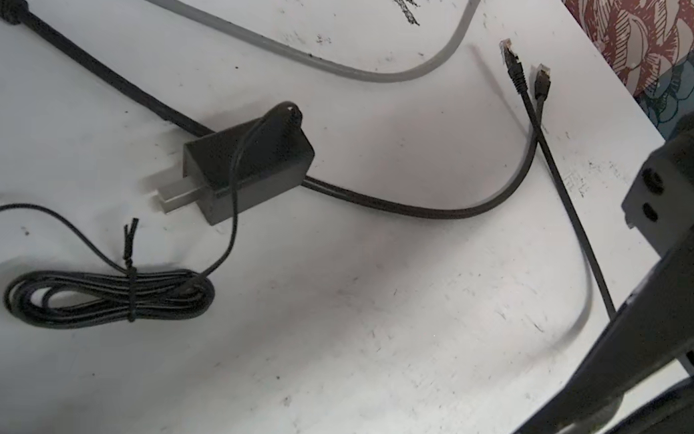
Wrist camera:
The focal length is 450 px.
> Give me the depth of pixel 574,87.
Approximately 45.2 cm.
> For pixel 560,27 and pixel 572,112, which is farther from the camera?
Pixel 560,27 is further away.
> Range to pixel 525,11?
It's 47.7 cm away.
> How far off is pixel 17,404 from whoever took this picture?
It's 17.5 cm away.
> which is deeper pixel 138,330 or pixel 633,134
The farther one is pixel 633,134.
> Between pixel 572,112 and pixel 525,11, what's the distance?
Looks like 12.7 cm.
